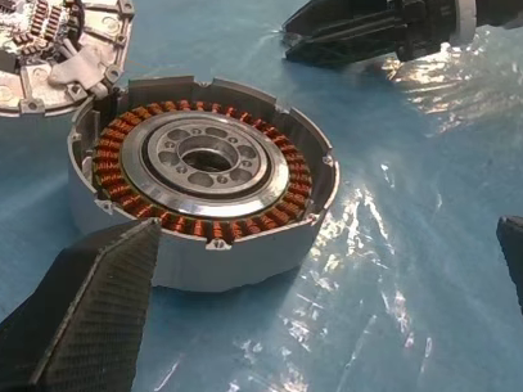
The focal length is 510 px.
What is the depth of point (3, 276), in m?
0.17
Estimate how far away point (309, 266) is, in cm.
20.4
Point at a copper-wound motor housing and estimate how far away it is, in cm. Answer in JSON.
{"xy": [235, 171], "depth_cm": 18.7}
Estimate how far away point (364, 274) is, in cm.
20.9
